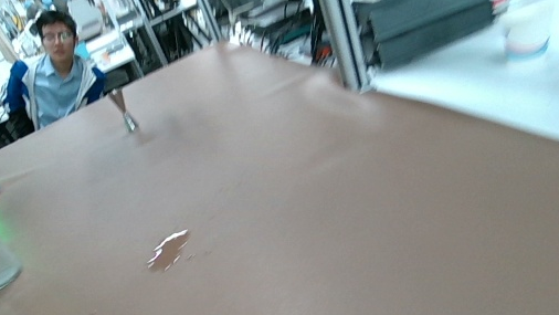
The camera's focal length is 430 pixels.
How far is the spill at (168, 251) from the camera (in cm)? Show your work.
Physical span ~ 8.3 cm
Edges: (151, 269), (188, 232)
Apparent span = sqrt((188 - 151)**2 + (269 - 232)**2) = 52 px
Distance = focal length * physical span / apparent span = 430 * 8.3 / 52 = 68.6 cm
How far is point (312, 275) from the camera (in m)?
0.485
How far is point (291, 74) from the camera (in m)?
1.114
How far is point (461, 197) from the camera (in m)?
0.494
